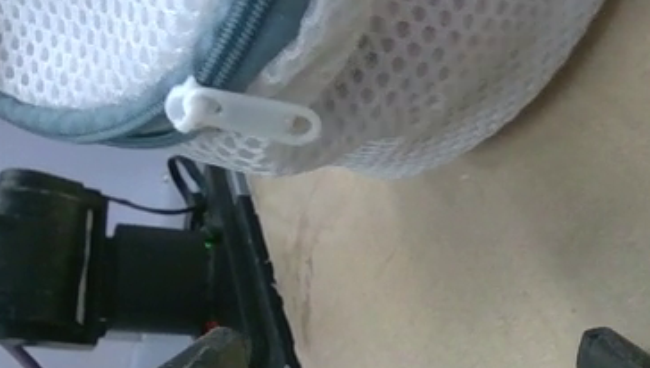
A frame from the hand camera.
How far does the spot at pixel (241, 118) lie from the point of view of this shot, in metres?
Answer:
0.135 metres
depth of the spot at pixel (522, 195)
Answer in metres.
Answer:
0.190 metres
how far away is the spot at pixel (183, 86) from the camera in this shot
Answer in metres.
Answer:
0.133 metres
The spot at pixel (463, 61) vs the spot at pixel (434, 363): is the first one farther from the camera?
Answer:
no
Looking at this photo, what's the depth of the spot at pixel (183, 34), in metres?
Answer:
0.134 metres
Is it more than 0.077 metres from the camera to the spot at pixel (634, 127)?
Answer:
yes
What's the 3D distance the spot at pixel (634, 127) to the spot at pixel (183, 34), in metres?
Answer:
0.089 metres
